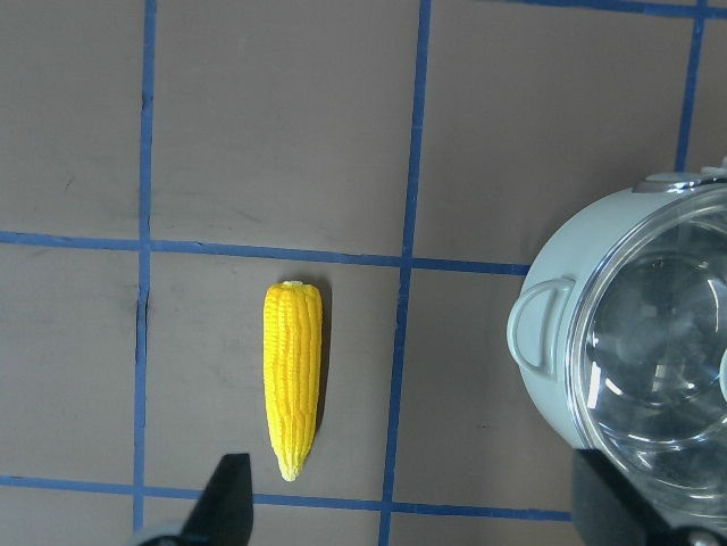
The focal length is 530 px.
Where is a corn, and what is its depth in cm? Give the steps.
Location: (293, 307)
Opposite edges: (293, 281), (293, 479)
Span in pixels = 479 - 281 = 198 px
Actual span ≈ 18.1 cm
Depth = focal length · actual span / span in pixels = 530 · 18.1 / 198 = 48.4 cm
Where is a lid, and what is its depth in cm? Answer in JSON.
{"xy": [648, 346], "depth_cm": 44.3}
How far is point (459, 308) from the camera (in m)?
0.489
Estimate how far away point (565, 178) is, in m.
0.477
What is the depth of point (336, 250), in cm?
48.4
